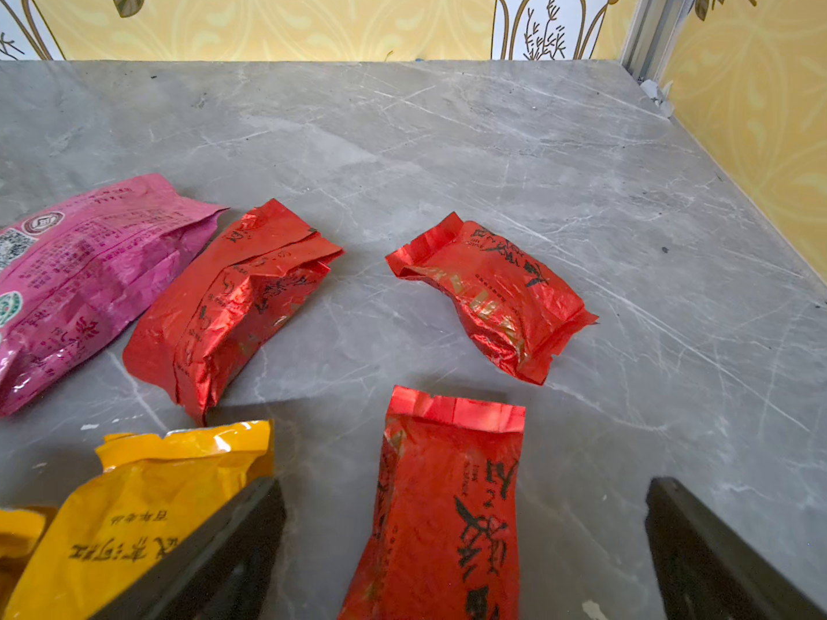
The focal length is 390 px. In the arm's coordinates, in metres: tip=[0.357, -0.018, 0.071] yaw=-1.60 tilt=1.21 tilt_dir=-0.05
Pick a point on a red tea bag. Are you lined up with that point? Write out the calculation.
Red tea bag: pixel (247, 283)
Going straight down, the gripper lands at: (446, 552)
Gap right in the image ~ -0.086 m
Gap up in the image ~ 0.080 m
Image right, in the arm's axes = (cos(yaw), sin(yaw)) = (cos(-1.60), sin(-1.60)) = (-0.029, -1.000)
Image up, in the arm's axes = (-sin(yaw), cos(yaw)) = (1.000, -0.029)
Move = gap right * image right + gap up * image up = -0.086 * (-0.029, -1.000) + 0.080 * (1.000, -0.029) = (0.082, 0.084) m
Target = tip + move = (0.357, -0.018) + (0.082, 0.084) = (0.439, 0.066) m
Distance to move = sqrt(0.082**2 + 0.084**2) = 0.117 m
Lined up (within 0.02 m)? 0.117 >= 0.02, so no
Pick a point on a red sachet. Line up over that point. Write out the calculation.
Red sachet: pixel (521, 312)
Going straight down, the gripper lands at: (446, 552)
Gap right in the image ~ 0.031 m
Gap up in the image ~ 0.081 m
Image right, in the arm's axes = (cos(yaw), sin(yaw)) = (cos(-1.60), sin(-1.60)) = (-0.029, -1.000)
Image up, in the arm's axes = (-sin(yaw), cos(yaw)) = (1.000, -0.029)
Move = gap right * image right + gap up * image up = 0.031 * (-0.029, -1.000) + 0.081 * (1.000, -0.029) = (0.080, -0.033) m
Target = tip + move = (0.357, -0.018) + (0.080, -0.033) = (0.437, -0.051) m
Distance to move = sqrt(0.080**2 + (-0.033)**2) = 0.087 m
Lined up to begin with (within 0.02 m)? 0.087 >= 0.02, so no
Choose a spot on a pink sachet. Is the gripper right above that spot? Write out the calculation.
Pink sachet: pixel (47, 289)
Going straight down, the gripper lands at: (446, 552)
Gap right in the image ~ -0.167 m
Gap up in the image ~ 0.075 m
Image right, in the arm's axes = (cos(yaw), sin(yaw)) = (cos(-1.60), sin(-1.60)) = (-0.029, -1.000)
Image up, in the arm's axes = (-sin(yaw), cos(yaw)) = (1.000, -0.029)
Move = gap right * image right + gap up * image up = -0.167 * (-0.029, -1.000) + 0.075 * (1.000, -0.029) = (0.080, 0.165) m
Target = tip + move = (0.357, -0.018) + (0.080, 0.165) = (0.437, 0.147) m
Distance to move = sqrt(0.080**2 + 0.165**2) = 0.183 m
Lined up (within 0.02 m)? 0.183 >= 0.02, so no
